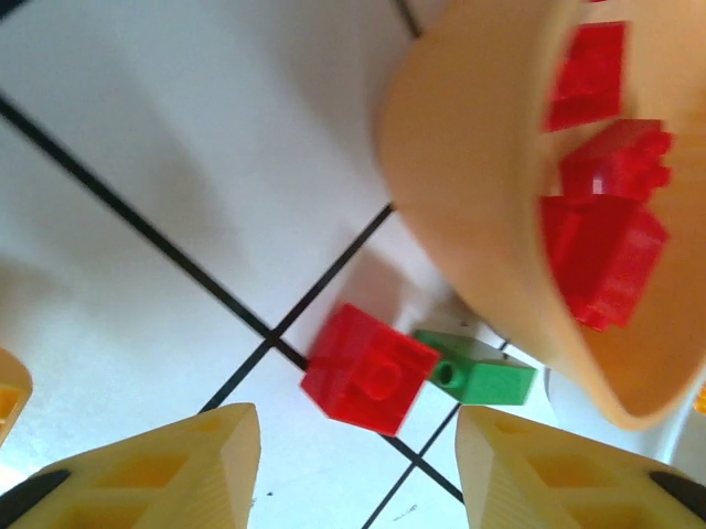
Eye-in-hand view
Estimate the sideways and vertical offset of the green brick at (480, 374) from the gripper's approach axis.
44 mm to the right / 29 mm down

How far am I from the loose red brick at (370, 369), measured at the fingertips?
40 mm

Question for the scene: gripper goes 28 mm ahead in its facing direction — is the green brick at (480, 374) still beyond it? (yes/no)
yes

